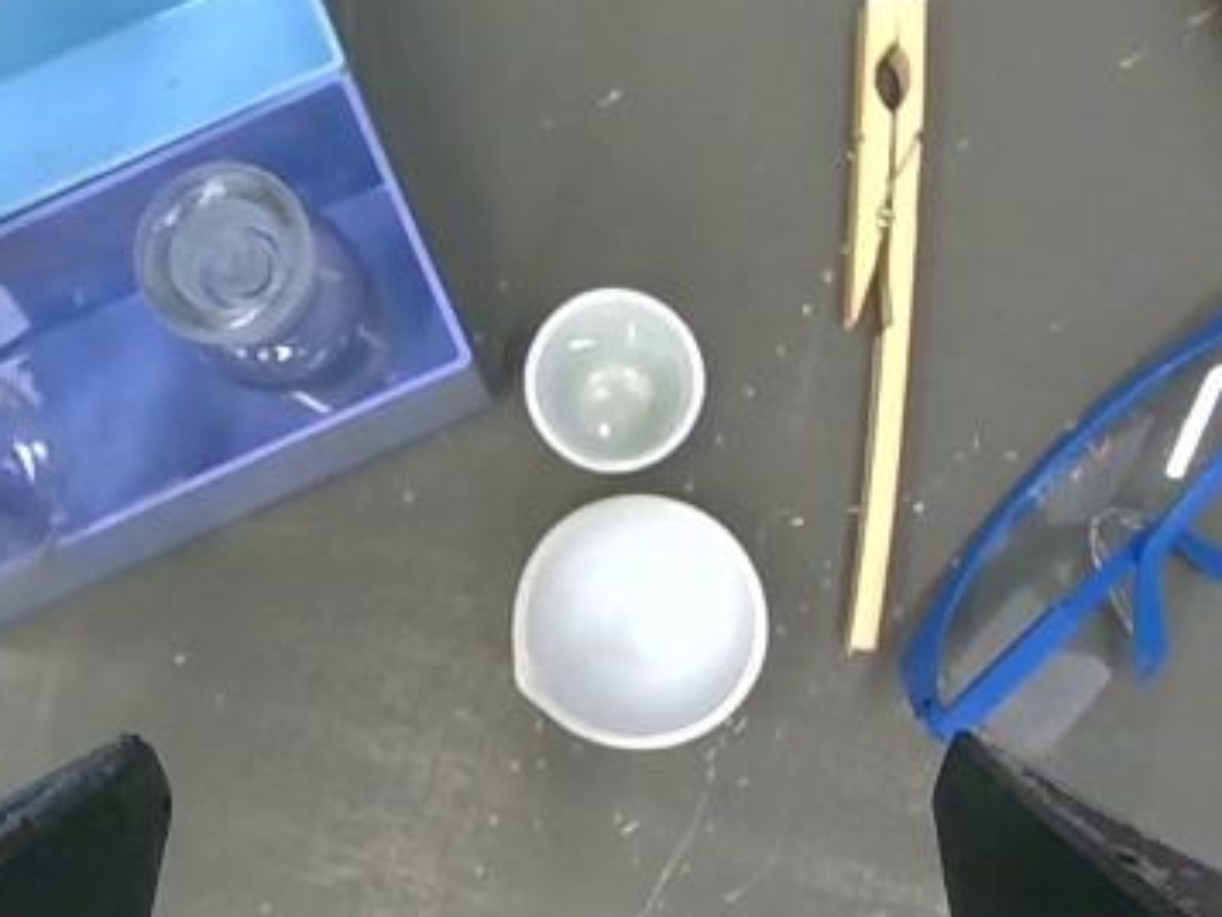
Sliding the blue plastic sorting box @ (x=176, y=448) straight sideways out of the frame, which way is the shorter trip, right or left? Left
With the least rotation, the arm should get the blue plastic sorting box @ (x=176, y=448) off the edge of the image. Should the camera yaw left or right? Right
